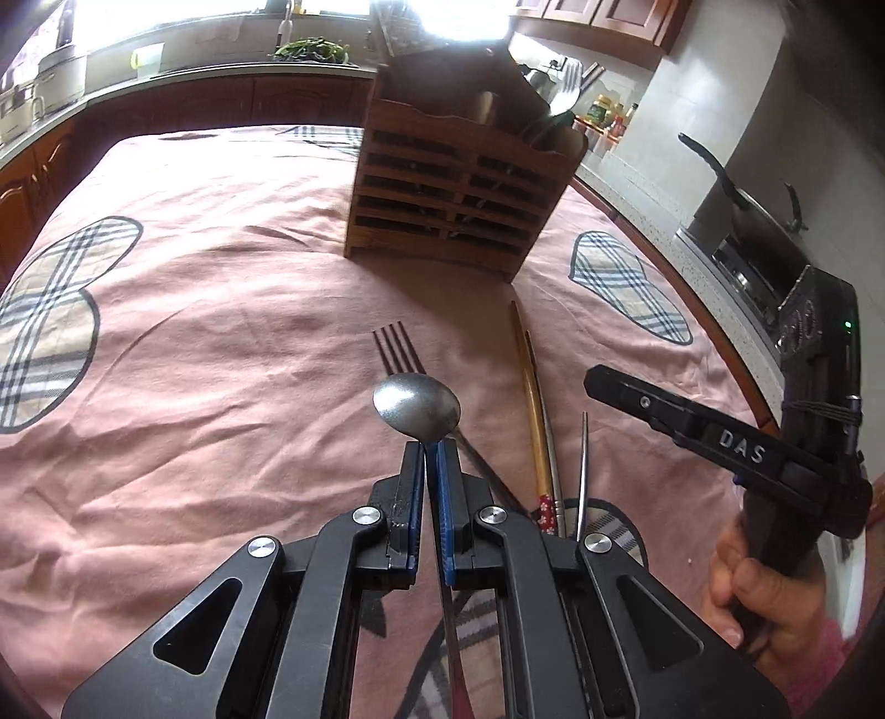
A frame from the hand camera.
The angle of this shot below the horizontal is 47 degrees.
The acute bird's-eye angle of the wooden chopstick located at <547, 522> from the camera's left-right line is 83 degrees.
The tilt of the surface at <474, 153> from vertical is 1 degree.
